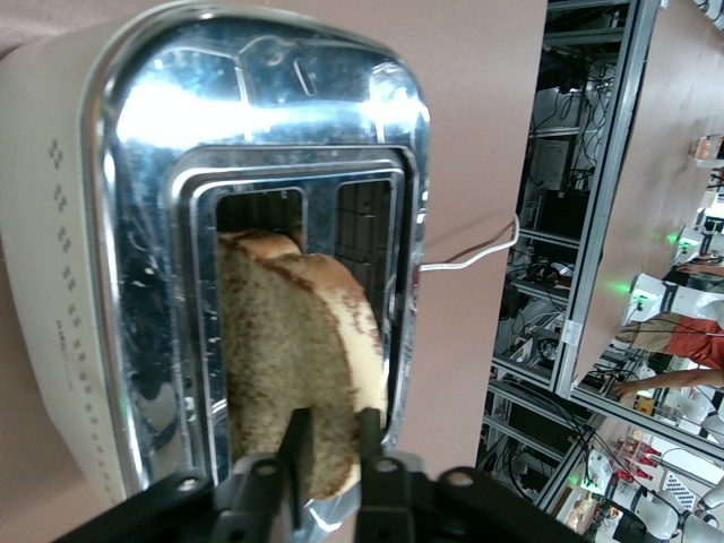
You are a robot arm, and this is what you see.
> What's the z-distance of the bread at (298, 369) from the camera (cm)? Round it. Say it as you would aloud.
Fifteen centimetres
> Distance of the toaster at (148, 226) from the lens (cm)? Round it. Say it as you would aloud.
Twelve centimetres
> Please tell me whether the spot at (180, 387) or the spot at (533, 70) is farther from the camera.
The spot at (533, 70)
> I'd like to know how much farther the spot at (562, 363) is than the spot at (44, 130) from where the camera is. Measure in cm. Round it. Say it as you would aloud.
One hundred twenty-seven centimetres
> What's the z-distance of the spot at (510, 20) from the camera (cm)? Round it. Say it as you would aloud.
Fifty-six centimetres
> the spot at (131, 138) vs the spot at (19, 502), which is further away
The spot at (19, 502)
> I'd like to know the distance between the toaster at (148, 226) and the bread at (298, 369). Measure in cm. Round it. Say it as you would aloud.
Six centimetres
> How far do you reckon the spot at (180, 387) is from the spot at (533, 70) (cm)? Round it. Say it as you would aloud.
Sixty-eight centimetres
